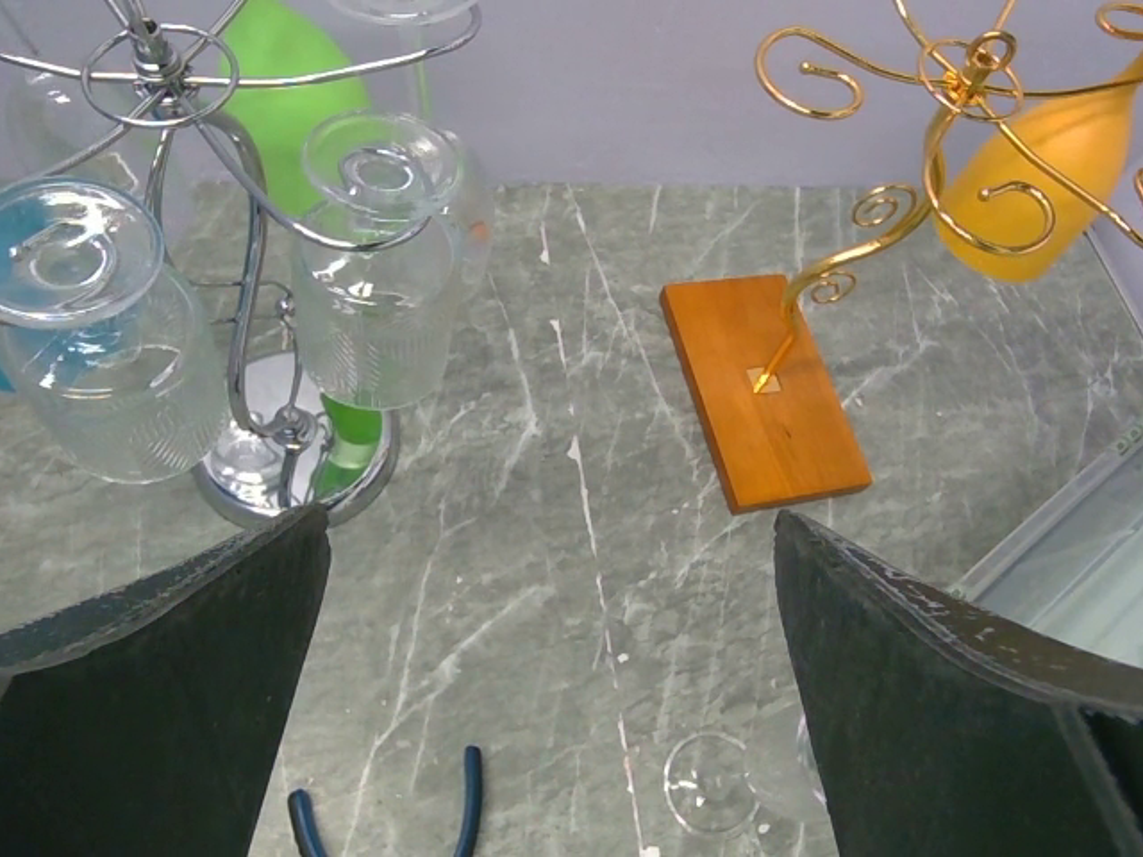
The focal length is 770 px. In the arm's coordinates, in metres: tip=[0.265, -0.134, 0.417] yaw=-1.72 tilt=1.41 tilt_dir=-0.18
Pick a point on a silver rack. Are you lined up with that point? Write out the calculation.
Silver rack: at (179, 97)
Spot straight below the gripper: (449, 767)
Error right in the picture ≈ -0.137 m
Error up in the picture ≈ 0.201 m
Picture right, in the arm's axes = (cos(yaw), sin(yaw)) = (cos(-1.72), sin(-1.72)) = (-0.149, -0.989)
Picture up, in the arm's axes = (-sin(yaw), cos(yaw)) = (0.989, -0.149)
Move = error right × picture right + error up × picture up = -0.137 × (-0.149, -0.989) + 0.201 × (0.989, -0.149) = (0.219, 0.106) m
Target = tip + move = (0.265, -0.134) + (0.219, 0.106) = (0.484, -0.028) m
Length of the move = √(0.219² + 0.106²) = 0.243 m
Lined up (within 0.02 m)? 0.243 ≥ 0.02, so no
